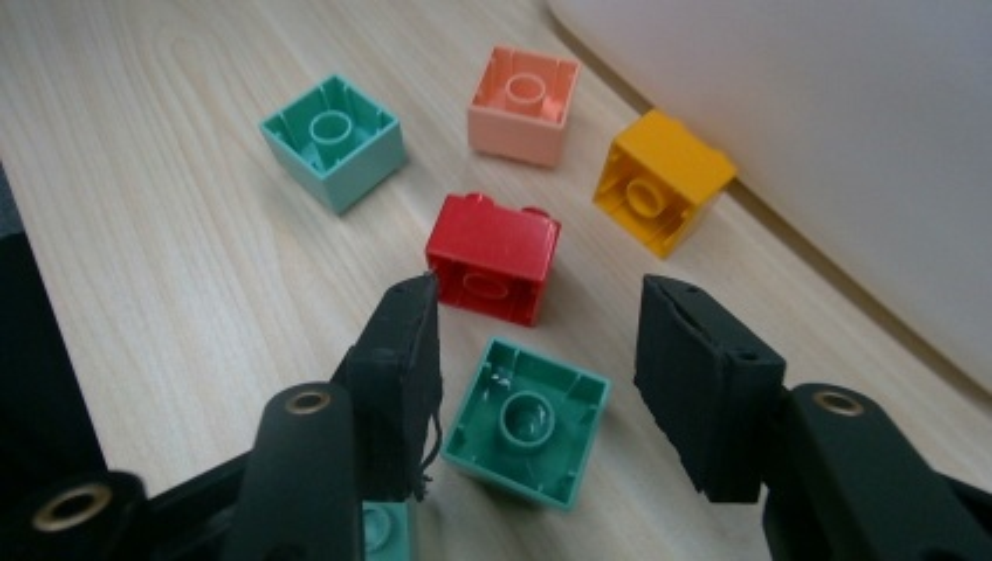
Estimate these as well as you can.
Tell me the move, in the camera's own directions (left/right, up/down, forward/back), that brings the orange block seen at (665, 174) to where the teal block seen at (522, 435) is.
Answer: left: 1.6 inches; down: 2.7 inches; back: 0.6 inches
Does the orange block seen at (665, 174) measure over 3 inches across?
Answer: no
